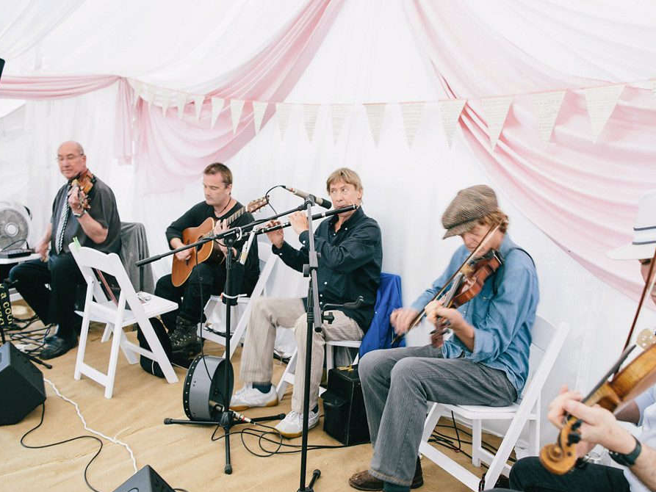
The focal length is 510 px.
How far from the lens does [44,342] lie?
12.8 ft

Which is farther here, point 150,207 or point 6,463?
point 150,207

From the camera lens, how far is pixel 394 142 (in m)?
3.06

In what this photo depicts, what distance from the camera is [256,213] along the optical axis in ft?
12.7

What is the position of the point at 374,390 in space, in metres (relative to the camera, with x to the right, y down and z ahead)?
(0.20, 0.62, 2.19)

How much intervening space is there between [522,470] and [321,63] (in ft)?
8.71

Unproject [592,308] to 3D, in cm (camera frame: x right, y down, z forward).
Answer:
(117, 28, 225)

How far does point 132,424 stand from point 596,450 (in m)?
2.28

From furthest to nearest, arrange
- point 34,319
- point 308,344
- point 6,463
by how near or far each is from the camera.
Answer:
point 34,319, point 6,463, point 308,344

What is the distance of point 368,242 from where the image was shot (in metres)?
2.86

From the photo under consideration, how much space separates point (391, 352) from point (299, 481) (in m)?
0.71

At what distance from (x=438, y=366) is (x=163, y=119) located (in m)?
3.56

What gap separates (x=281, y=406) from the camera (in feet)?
9.94

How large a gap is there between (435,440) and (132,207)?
374cm

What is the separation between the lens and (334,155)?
11.2 feet

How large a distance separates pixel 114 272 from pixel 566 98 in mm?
2518

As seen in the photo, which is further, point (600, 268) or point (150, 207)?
point (150, 207)

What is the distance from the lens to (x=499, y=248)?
2.08 m

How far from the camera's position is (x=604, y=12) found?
1.93m

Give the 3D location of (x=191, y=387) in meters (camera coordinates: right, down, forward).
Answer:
(-0.72, 0.75, 2.68)

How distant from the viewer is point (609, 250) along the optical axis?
6.87 ft

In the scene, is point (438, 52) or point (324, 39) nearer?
point (438, 52)

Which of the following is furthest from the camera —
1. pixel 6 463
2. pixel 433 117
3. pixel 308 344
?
pixel 433 117
